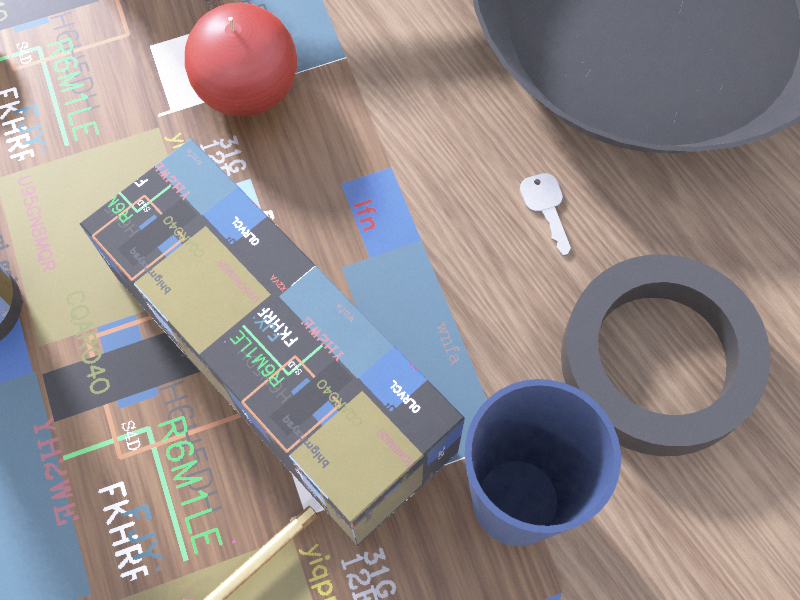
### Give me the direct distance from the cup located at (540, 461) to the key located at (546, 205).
0.158 m.

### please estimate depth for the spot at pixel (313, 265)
0.526 m.

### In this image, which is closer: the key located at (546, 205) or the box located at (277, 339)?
The box.

